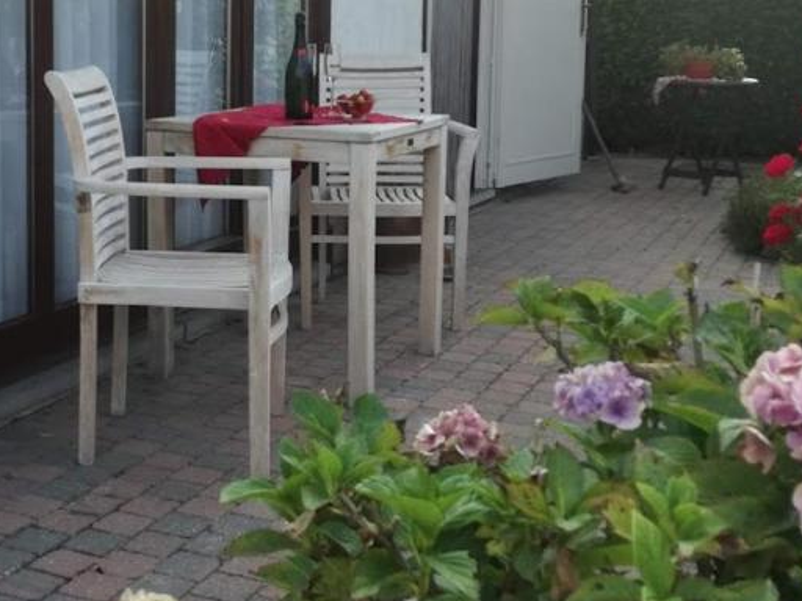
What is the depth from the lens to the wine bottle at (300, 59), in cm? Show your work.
Edges: (301, 11), (301, 120)
Real span across the line of sight ≈ 35.2 cm
Apparent span = 120 − 11 = 109 px
Focal length ≈ 1330 px
Distance = focal length × real span ÷ apparent span = 1330 × 35.2 ÷ 109 = 429.5 cm
